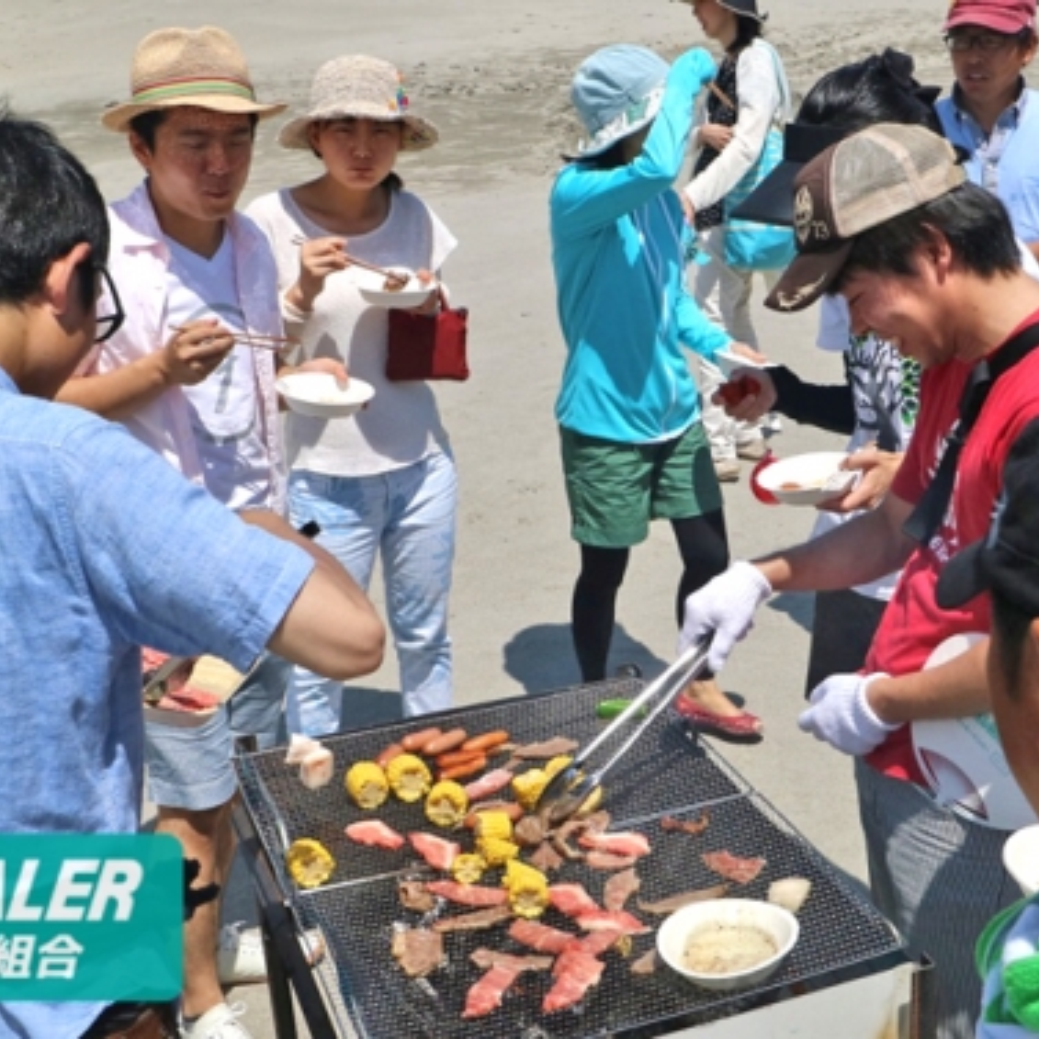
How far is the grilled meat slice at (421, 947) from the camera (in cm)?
262.7
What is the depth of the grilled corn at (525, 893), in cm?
275.0
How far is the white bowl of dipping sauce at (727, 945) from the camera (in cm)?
261.9
